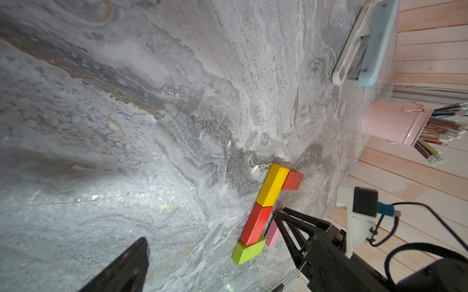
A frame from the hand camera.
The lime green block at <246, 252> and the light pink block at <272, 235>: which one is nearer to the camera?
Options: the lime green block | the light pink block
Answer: the lime green block
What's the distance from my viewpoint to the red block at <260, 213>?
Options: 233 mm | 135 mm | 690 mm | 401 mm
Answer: 233 mm
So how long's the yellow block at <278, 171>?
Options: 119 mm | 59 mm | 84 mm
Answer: 59 mm
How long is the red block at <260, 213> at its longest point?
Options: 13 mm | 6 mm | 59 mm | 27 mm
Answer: 59 mm
